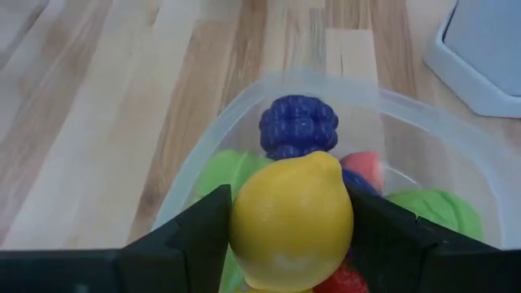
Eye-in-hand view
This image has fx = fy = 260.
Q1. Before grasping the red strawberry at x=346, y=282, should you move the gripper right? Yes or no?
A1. Yes.

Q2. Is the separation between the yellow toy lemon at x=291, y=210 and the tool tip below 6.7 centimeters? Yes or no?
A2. Yes.

